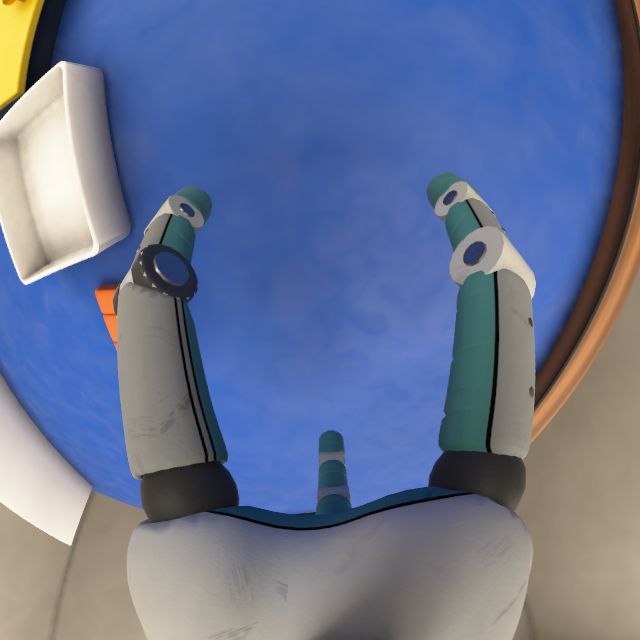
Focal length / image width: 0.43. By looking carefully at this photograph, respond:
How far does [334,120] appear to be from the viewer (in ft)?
0.414

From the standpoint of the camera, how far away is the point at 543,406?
22.9 cm

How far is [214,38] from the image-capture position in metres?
0.092

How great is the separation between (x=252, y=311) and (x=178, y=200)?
117mm

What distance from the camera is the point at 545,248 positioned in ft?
0.537

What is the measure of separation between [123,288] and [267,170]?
0.390ft

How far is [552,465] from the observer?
1.146 metres

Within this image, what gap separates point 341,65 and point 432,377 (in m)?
0.244

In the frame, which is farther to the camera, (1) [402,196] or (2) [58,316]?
(2) [58,316]

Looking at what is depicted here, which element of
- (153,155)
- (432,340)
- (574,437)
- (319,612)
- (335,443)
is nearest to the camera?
(319,612)

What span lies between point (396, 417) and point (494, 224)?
0.235 meters

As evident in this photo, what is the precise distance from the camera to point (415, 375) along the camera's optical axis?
0.229 m

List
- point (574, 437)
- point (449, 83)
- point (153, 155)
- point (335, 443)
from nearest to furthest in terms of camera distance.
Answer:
point (449, 83), point (153, 155), point (335, 443), point (574, 437)

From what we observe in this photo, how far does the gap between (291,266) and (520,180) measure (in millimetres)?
170

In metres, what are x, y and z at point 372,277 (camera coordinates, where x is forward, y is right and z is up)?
(0.179, 0.034, 0.028)

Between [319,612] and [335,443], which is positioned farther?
[335,443]

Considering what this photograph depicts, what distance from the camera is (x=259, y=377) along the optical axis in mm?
226

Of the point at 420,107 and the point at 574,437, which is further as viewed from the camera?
the point at 574,437

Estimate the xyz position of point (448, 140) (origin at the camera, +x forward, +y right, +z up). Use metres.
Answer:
(0.129, 0.077, 0.107)

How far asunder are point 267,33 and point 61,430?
23.58 inches

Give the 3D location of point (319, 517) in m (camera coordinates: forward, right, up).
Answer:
(0.041, 0.000, -0.036)

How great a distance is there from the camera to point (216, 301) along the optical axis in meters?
0.187

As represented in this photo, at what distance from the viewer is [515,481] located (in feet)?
0.104
